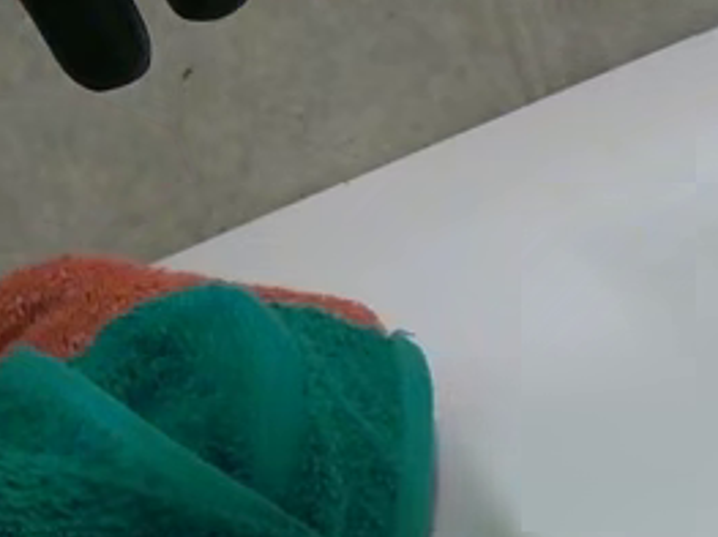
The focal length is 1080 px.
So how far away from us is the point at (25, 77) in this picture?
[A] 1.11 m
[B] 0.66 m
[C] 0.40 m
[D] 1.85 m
B
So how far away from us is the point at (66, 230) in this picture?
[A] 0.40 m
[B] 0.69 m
B
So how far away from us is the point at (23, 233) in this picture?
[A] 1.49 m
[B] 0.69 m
B
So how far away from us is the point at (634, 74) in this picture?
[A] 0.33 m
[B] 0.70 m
B
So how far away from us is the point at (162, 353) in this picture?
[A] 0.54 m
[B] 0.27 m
B
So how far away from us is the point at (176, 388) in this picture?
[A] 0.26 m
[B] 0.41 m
A
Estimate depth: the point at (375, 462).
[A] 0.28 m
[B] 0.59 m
A
